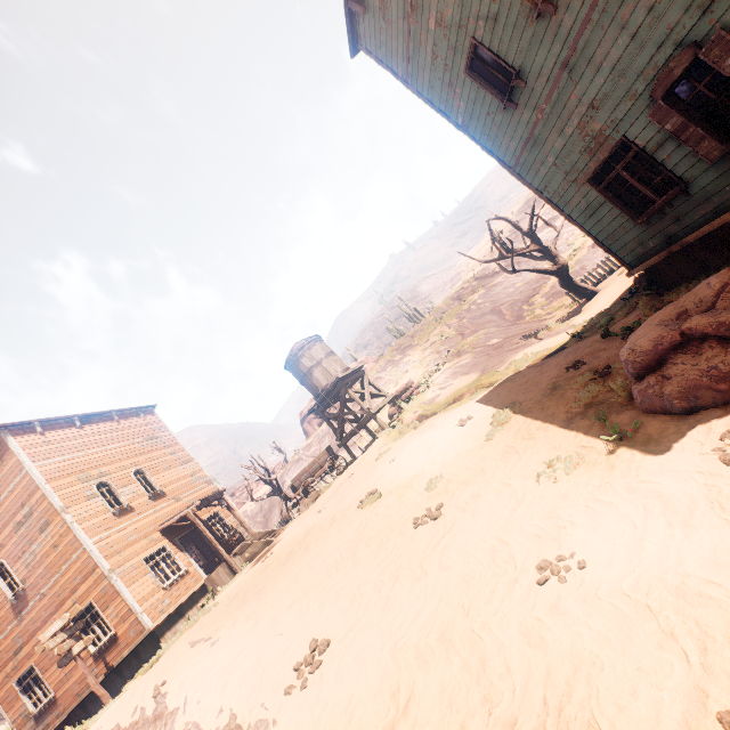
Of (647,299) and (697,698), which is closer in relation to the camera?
(697,698)

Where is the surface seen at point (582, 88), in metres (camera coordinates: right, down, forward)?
(4.12, -5.24, 6.92)

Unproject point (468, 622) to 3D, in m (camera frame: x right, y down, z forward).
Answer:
(1.19, 2.98, 4.22)

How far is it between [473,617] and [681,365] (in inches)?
163

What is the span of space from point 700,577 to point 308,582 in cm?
728

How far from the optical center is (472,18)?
297 inches

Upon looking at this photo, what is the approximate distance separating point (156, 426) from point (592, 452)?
75.7 ft

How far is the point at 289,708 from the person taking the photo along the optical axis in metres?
4.96

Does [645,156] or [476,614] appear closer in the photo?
[476,614]

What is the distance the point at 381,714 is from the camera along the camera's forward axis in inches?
156

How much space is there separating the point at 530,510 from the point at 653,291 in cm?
806

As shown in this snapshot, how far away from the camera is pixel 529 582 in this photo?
4109 millimetres

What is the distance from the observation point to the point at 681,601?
2.88 meters

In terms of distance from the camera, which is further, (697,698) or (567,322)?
(567,322)

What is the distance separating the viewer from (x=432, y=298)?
63.0 metres

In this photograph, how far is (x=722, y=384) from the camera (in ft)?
14.2

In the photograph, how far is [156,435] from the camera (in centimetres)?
2136

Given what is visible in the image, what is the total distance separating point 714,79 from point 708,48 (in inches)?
257

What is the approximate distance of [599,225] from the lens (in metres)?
9.00

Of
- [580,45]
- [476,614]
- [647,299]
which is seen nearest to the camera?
[476,614]

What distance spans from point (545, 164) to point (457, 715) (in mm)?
10407

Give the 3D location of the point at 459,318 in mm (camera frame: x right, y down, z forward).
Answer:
(8012, -3933, 31078)

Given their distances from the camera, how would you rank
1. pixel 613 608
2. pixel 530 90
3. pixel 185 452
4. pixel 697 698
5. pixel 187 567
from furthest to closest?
pixel 185 452
pixel 187 567
pixel 530 90
pixel 613 608
pixel 697 698
